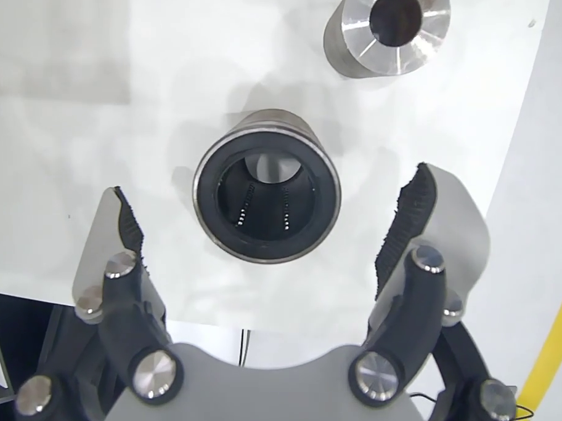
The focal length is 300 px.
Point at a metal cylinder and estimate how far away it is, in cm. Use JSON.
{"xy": [265, 186], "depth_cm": 16.5}
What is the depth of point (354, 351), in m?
0.062
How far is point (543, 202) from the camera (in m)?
0.739
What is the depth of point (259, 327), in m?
0.197
